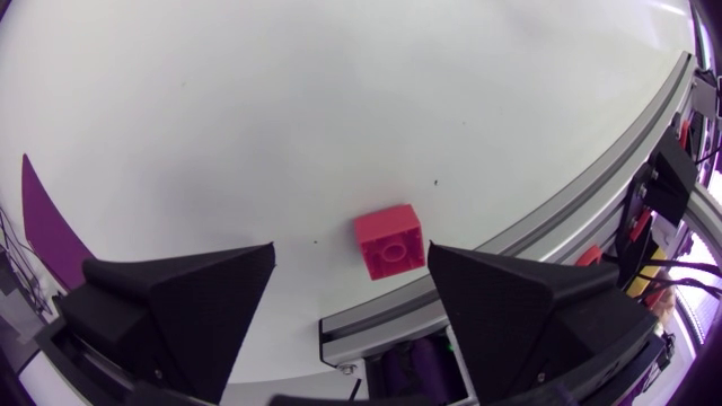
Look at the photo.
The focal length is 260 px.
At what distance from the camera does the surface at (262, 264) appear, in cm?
9.7
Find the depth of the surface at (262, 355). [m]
0.227
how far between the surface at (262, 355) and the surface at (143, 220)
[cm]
19.7
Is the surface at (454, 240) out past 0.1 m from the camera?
yes
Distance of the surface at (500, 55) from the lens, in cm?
10.2
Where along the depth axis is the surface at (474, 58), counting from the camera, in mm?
103
